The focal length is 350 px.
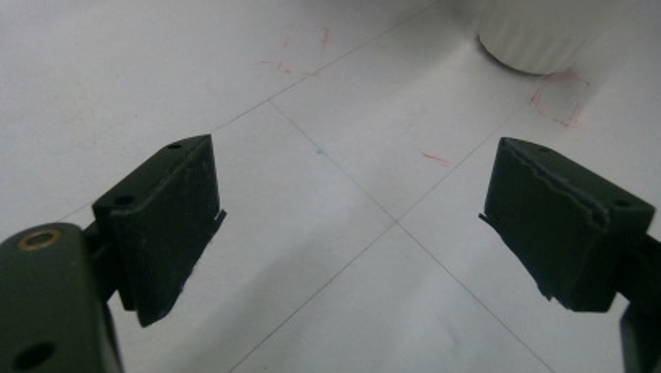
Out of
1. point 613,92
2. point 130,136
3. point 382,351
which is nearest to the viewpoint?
point 382,351

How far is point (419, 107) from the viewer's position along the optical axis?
0.192m

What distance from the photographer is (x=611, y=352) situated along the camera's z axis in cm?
13.4

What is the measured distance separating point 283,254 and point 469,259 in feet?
0.259

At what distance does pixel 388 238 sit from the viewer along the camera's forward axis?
5.98 inches

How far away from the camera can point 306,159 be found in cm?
16.9

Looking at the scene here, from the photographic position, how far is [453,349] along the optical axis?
0.429 feet

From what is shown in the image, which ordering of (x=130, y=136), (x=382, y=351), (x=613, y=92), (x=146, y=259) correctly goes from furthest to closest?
(x=613, y=92)
(x=130, y=136)
(x=382, y=351)
(x=146, y=259)

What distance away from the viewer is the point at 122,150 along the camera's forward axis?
0.536 feet

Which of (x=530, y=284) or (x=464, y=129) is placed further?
(x=464, y=129)

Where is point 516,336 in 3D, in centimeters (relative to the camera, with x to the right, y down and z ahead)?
(7.2, 5.8, 13.5)

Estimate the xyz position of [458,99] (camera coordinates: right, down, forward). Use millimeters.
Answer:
(72, -49, 197)

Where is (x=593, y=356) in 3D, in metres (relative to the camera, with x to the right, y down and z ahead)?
(0.101, 0.065, 0.133)

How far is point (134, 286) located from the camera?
7.2cm

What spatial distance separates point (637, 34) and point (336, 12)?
204 millimetres

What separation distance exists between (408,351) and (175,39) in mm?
203

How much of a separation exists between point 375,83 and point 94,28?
0.547ft

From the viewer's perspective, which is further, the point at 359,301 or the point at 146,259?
the point at 359,301

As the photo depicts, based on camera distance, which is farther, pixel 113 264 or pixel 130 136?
pixel 130 136

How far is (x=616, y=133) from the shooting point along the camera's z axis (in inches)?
7.55

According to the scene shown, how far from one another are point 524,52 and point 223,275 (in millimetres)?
194

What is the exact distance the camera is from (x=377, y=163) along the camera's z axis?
171 millimetres

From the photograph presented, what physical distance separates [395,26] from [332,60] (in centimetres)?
5.3
